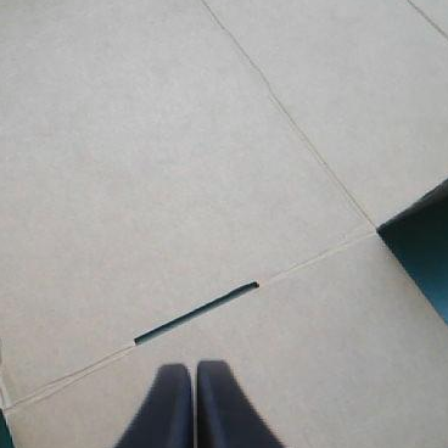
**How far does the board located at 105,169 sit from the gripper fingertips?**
It's 0.18 metres.

